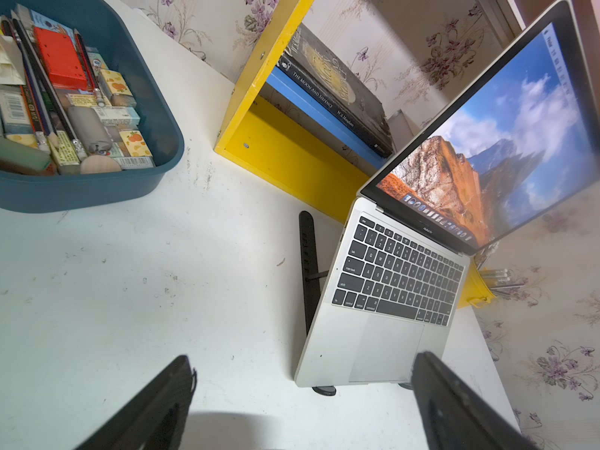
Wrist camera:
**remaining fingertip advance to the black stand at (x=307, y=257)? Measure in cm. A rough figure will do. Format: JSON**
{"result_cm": 27}

